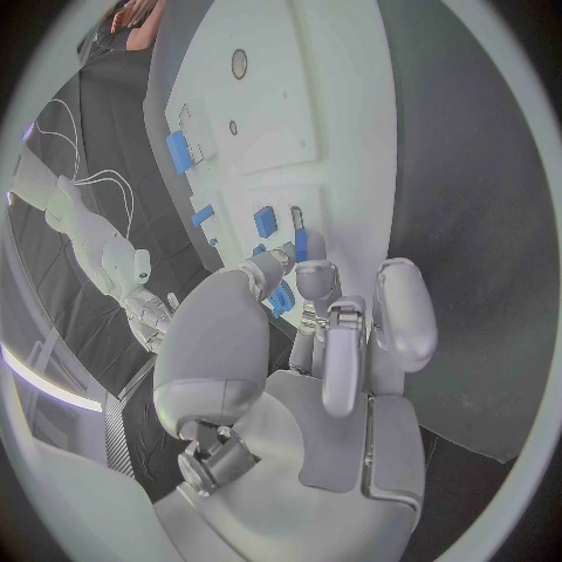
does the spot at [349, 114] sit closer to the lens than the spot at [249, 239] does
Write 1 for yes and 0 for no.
1
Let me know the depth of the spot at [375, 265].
11.2 cm.
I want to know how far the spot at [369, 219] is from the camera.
9.6 cm.
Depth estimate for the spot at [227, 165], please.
16.7 cm.
